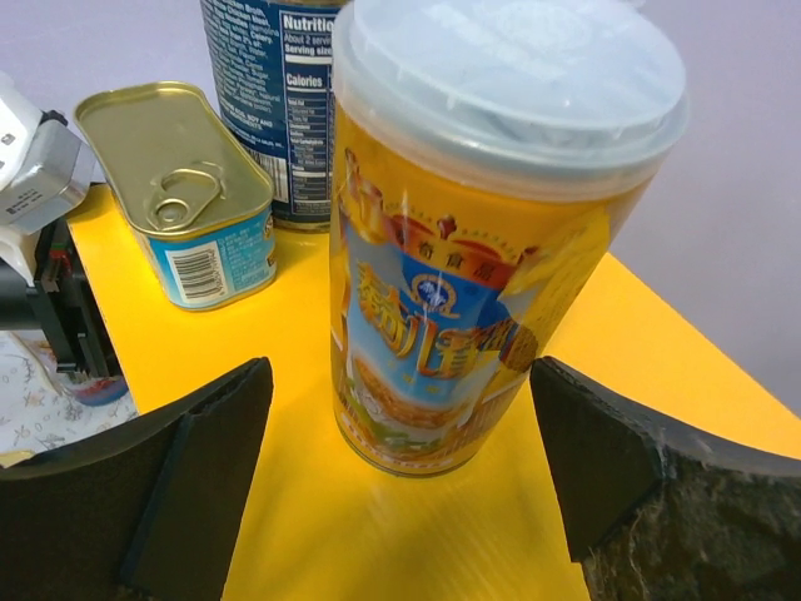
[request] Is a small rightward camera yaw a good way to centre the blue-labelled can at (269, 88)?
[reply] no
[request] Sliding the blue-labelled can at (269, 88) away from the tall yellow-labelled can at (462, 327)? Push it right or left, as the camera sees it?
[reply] left
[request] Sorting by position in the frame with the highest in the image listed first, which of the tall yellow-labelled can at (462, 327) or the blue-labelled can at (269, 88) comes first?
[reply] the blue-labelled can
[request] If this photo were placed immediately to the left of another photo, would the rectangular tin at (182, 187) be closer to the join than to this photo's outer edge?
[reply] no
